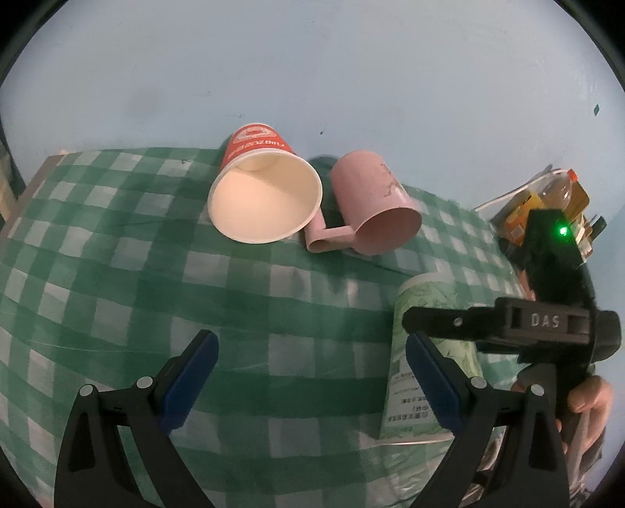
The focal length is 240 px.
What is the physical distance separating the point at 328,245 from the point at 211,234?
107 millimetres

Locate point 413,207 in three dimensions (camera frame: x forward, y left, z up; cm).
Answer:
(20.0, -9.2, 5.1)

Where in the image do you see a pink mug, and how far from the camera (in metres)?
(374, 206), 0.198 metres

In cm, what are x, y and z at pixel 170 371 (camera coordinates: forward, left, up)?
(7.2, 5.3, -4.0)

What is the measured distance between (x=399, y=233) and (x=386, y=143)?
0.464 ft

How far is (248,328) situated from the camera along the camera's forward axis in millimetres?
167

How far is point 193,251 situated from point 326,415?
16.6 cm

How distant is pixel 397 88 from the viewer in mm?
218

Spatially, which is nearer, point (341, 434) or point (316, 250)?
point (341, 434)

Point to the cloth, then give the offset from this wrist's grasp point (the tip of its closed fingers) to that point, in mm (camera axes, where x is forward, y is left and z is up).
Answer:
[116, 273], offset (15, 155, 27)

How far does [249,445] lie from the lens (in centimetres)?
12.2

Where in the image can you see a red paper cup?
[265,187]

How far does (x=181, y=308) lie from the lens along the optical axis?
15.6cm

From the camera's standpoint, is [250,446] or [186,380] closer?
[186,380]

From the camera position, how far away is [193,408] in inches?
4.81

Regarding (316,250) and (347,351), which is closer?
(347,351)

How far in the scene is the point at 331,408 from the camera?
155mm

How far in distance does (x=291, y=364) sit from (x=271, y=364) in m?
0.015

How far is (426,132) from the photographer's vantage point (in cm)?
27.5

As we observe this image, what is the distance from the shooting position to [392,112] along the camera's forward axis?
0.250 meters
